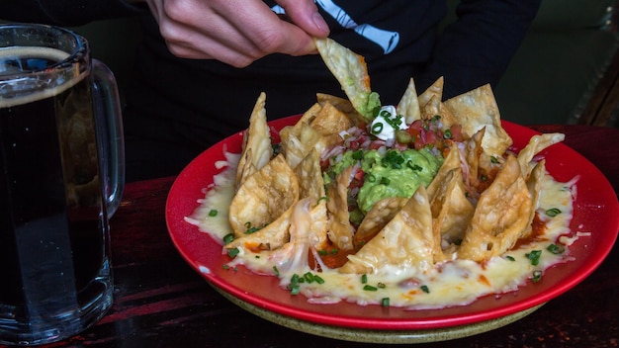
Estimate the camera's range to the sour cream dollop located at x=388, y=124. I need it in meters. I'd estimate 0.727 m.
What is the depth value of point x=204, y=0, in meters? I'd estimate 0.680 m.
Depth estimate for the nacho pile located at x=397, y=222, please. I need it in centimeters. That's 64.0 cm.
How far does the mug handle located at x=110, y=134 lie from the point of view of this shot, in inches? I'd say 27.4 in.
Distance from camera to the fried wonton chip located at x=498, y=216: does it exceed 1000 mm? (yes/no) no
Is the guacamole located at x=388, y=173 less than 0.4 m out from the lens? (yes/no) no
